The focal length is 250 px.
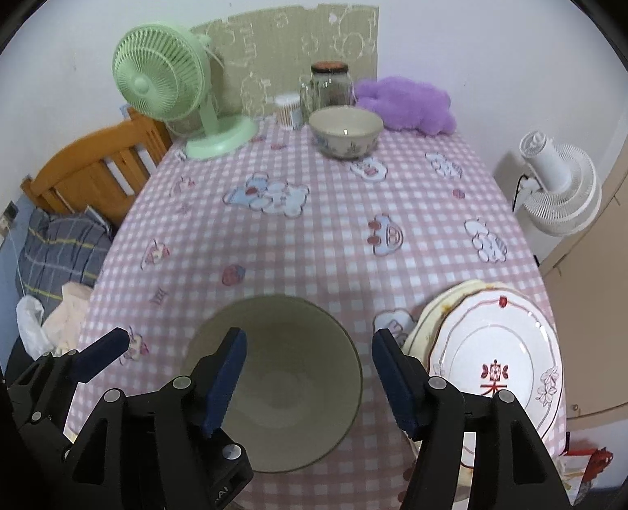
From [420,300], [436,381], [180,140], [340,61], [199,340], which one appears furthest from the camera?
[180,140]

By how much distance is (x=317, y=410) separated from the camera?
5.79 inches

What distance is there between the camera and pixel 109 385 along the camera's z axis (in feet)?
0.694

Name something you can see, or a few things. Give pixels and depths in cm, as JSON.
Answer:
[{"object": "green bowl", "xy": [278, 381], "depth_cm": 16.9}, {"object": "gingham tablecloth", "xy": [311, 243], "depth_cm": 31.4}]

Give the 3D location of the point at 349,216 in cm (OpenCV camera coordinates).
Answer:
(4.7, -5.2, 33.6)

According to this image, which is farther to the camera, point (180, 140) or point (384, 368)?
point (180, 140)

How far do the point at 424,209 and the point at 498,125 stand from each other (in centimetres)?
49.6

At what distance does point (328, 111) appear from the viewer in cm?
40.0

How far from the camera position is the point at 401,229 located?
12.53 inches

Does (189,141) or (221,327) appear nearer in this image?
(221,327)

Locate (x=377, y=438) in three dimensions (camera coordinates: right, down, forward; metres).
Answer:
(0.061, 0.170, 0.184)

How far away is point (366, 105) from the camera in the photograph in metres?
0.453

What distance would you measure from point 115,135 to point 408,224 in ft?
2.569

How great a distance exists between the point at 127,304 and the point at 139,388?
124 millimetres

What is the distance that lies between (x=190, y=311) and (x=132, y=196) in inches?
29.15

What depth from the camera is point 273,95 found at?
19.98 inches

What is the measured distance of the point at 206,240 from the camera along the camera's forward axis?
0.330 m

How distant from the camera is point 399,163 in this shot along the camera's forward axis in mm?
401
